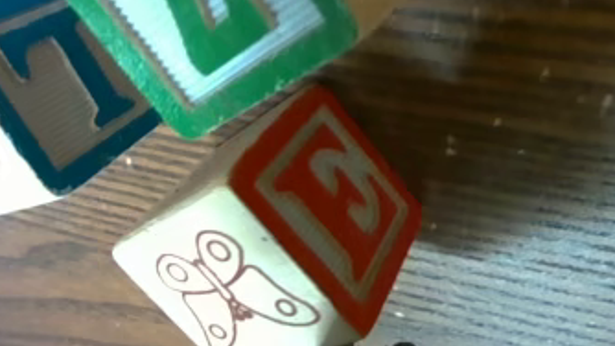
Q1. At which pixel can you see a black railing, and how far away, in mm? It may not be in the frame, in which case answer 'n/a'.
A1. n/a

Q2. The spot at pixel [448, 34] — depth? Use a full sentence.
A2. The spot at pixel [448, 34] appears at a camera distance of 83 mm.

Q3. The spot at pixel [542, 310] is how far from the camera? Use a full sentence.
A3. Measured from the camera, the spot at pixel [542, 310] is 103 mm away.

